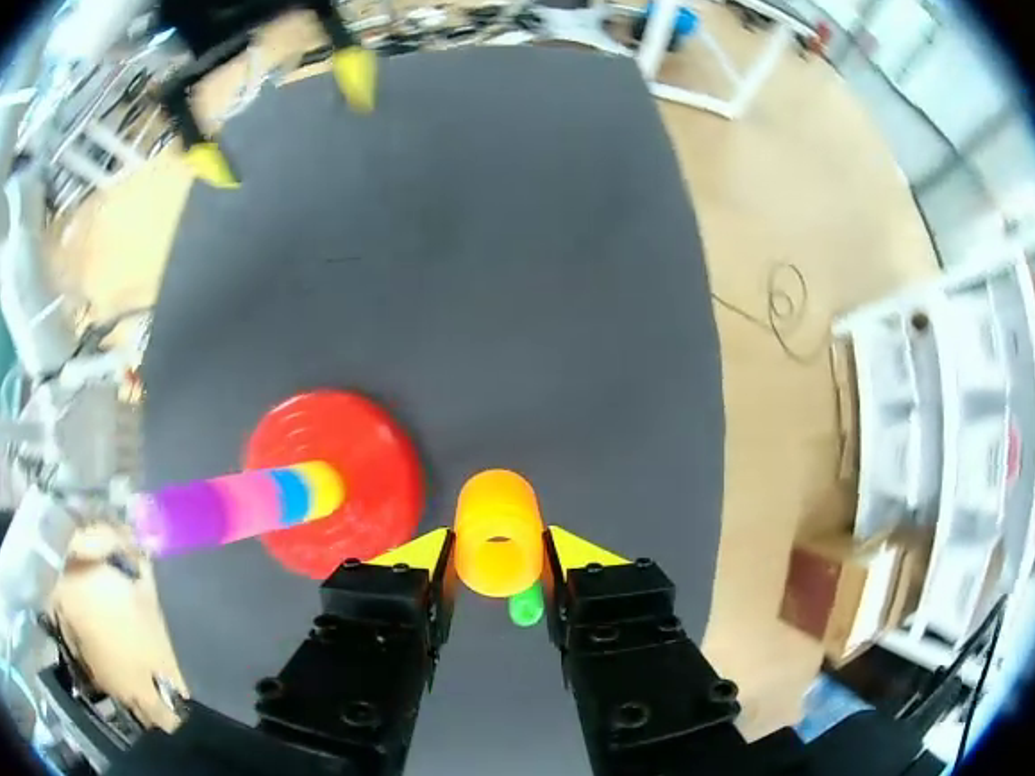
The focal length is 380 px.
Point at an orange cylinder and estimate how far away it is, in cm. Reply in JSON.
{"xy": [499, 551], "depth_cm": 10.5}
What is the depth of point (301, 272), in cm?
32.8
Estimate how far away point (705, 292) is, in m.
0.32
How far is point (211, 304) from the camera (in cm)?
32.7
